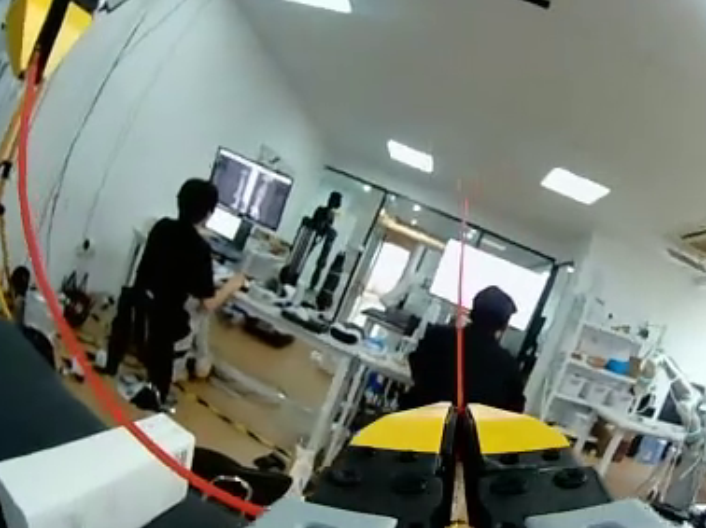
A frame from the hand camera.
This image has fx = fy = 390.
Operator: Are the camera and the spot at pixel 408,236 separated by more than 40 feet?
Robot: No.
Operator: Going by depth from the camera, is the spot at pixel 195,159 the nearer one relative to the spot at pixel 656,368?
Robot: No.
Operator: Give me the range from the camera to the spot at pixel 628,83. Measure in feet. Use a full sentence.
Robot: The spot at pixel 628,83 is at a depth of 5.3 feet.
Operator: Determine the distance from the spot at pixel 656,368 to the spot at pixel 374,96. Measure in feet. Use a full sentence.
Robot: Taking depth into account, the spot at pixel 656,368 and the spot at pixel 374,96 are 11.0 feet apart.
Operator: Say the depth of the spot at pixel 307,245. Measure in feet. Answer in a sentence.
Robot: The distance from the camera to the spot at pixel 307,245 comes out to 13.7 feet.
